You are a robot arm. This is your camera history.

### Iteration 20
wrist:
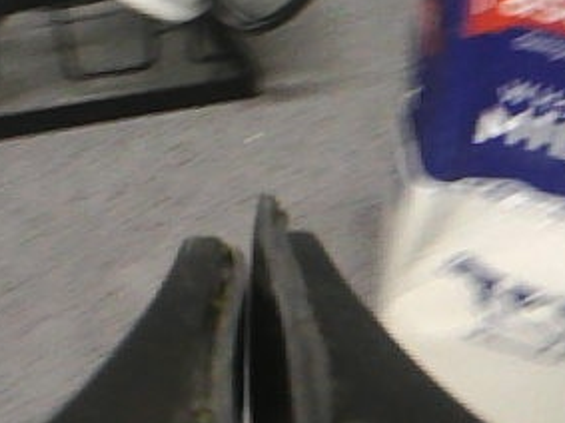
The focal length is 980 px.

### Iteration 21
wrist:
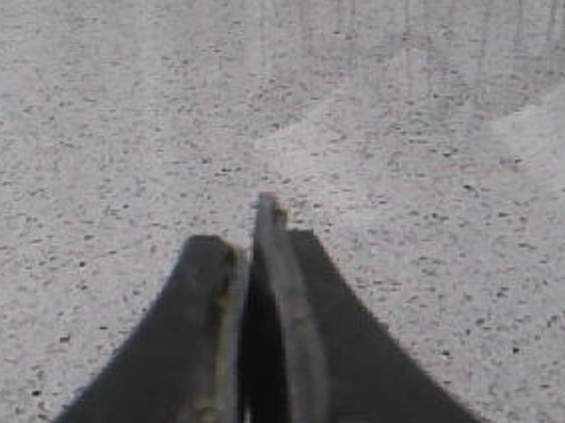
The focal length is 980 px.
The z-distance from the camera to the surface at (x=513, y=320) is 265 millimeters.
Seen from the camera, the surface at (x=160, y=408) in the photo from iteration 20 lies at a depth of 77 millimeters.
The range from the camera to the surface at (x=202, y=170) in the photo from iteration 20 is 451 millimeters.
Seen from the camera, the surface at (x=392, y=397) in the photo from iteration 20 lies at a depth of 79 millimeters.
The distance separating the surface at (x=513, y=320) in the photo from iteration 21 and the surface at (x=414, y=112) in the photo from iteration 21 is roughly 127 millimeters.
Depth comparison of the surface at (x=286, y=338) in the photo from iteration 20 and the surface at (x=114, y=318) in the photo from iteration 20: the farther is the surface at (x=114, y=318) in the photo from iteration 20.
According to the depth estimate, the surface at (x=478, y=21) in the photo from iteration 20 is 233 millimeters from the camera.
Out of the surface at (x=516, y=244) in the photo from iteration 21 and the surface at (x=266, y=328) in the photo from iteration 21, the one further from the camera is the surface at (x=516, y=244) in the photo from iteration 21.
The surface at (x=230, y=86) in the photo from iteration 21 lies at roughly 399 millimeters from the camera.
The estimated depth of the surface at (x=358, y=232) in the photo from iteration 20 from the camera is 425 millimeters.
